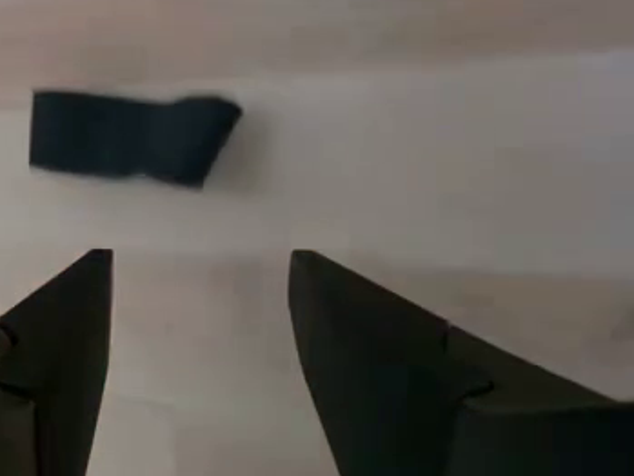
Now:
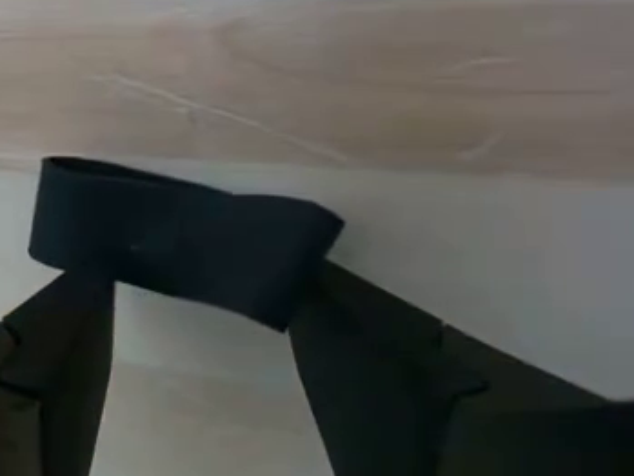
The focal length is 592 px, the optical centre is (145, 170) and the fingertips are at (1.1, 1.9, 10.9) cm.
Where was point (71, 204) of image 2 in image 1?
[58, 122]
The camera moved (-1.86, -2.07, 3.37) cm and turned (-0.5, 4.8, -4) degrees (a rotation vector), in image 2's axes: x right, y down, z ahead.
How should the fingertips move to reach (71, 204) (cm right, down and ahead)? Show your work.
In image 1: (58, 122)
Lens distortion: small
With the camera's turn undone = (58, 122) rotated by (0.5, -4.8, 4) degrees = (10, 108)
Disparity in y = 108 − 204 = -96 px
Pixels from centre = 108 − 170 = -62 px
Depth = (focal length × move down − pixels from centre × move ahead) / disparity = (592 × (-2.07) − (-62) × 3.37) / (-96) = (-1225.44 − (-208.94)) / (-96) = -1016.5 / (-96) = 10.6 cm
Right of the camera = (x − centre x) × depth / focal length = (71 − 145) × 10.6 / 592 = -1.3 cm
Down from the camera = (y − centre y) × depth / focal length = (204 − 170) × 10.6 / 592 = 0.6 cm
Offset = (right, down, depth) − fingertips = (-1.3, 0.6, 10.6) − (1.1, 1.9, 10.9) = (-2.4, -1.3, -0.3) cm
Would closing now pinch that exact spot? maybe
